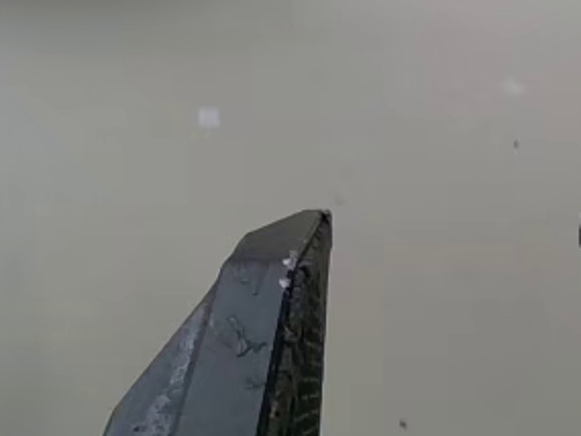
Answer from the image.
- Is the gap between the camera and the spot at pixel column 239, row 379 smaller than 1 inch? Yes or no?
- no
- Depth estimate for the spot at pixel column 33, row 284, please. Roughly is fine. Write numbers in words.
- seven inches
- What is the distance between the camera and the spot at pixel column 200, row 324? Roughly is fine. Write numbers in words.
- three inches
